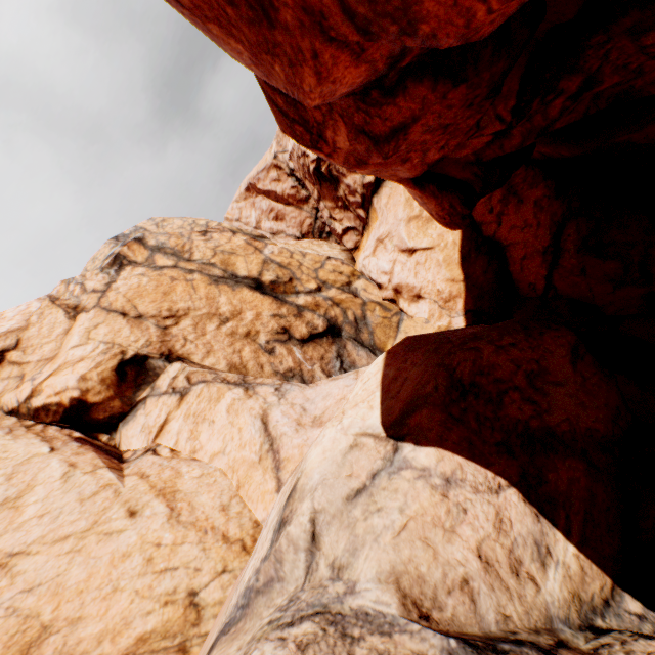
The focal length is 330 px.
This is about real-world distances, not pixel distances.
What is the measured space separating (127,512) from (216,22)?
10096 mm

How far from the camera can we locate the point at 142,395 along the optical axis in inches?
557

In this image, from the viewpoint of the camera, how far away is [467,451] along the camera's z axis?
3.72 m

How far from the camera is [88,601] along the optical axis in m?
6.69

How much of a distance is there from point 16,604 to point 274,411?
267 inches

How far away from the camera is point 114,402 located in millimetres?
13711

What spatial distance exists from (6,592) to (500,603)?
961 centimetres

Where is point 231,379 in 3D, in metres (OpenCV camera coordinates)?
(-3.74, 2.02, 12.81)

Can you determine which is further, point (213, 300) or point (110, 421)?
point (213, 300)

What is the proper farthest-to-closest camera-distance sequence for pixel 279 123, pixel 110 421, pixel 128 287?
pixel 128 287 → pixel 110 421 → pixel 279 123

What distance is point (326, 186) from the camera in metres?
25.0

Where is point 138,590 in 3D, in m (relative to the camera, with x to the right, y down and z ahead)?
(-3.98, 5.53, 6.90)

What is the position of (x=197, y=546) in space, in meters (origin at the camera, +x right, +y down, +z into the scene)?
(-3.09, 5.17, 7.75)

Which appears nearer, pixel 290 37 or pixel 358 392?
pixel 290 37

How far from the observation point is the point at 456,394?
13.2ft

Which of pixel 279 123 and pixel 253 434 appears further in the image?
pixel 253 434

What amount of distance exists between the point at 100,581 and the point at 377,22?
10248mm

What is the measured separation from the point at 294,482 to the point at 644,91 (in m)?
8.10

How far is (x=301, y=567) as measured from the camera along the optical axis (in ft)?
11.4

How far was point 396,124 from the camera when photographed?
383 centimetres

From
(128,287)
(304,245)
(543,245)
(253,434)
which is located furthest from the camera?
(304,245)

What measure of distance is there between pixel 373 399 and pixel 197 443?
8960 mm

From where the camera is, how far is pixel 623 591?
3.62 m
